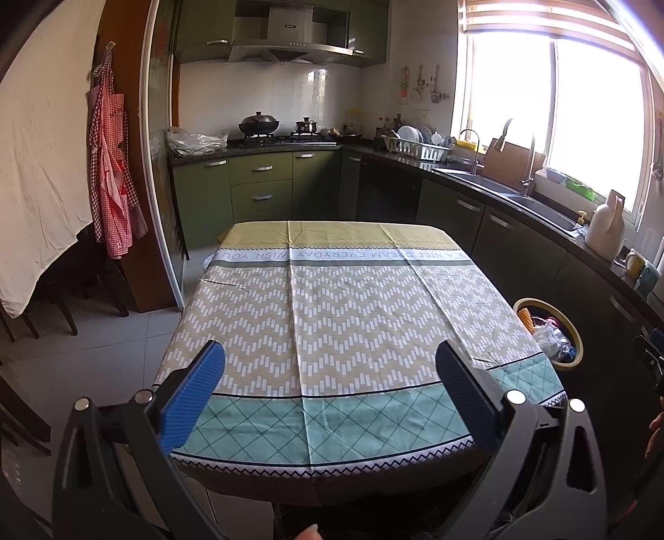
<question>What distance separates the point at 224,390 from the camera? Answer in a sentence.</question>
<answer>The point at 224,390 appears at a camera distance of 25.8 cm.</answer>
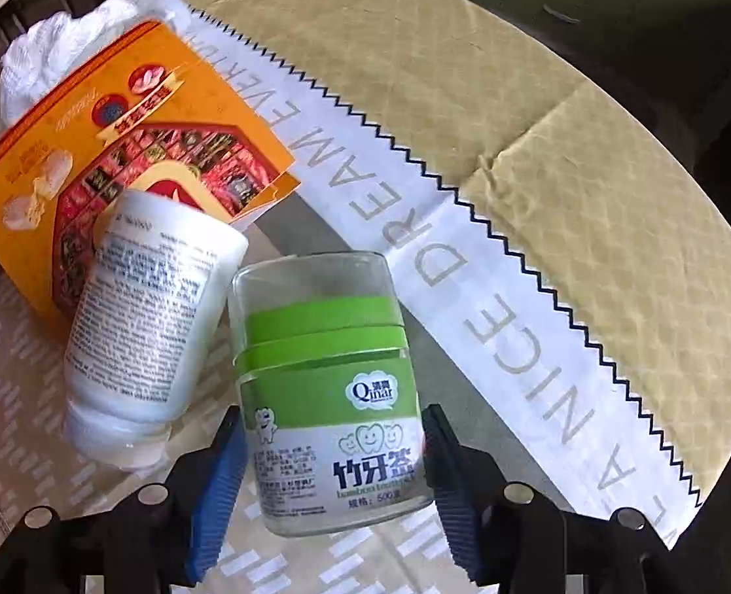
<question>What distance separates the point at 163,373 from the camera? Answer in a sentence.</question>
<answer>The point at 163,373 appears at a camera distance of 10.2 cm.</answer>
